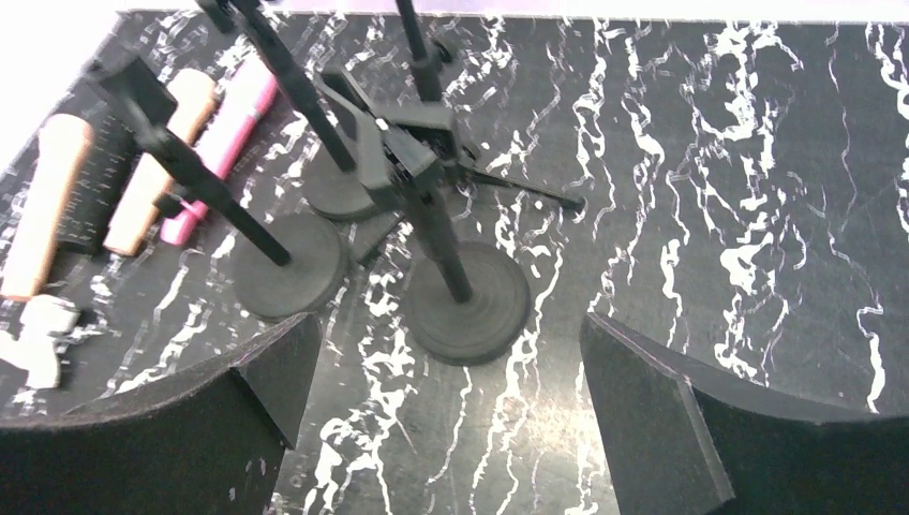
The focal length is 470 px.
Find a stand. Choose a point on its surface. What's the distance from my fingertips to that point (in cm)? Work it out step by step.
Where the fingertips would meet: pixel (449, 322), depth: about 14.9 cm
Stand: pixel (279, 292), depth: about 42.6 cm
Ahead = object depth - fingertip depth = 42.6 - 14.9 = 27.7 cm
Right of the fingertips: about -16.0 cm
Down from the fingertips: about 0.9 cm
Distance = sqrt(ahead^2 + right^2 + down^2) = sqrt(27.7^2 + (-16.0)^2 + 0.9^2) = 32.0 cm
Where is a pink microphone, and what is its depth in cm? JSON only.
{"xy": [244, 106], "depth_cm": 52.8}
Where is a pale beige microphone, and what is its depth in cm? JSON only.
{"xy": [64, 134], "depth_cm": 55.2}
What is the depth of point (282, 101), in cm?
56.4
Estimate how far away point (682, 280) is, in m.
0.38
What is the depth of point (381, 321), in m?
0.41
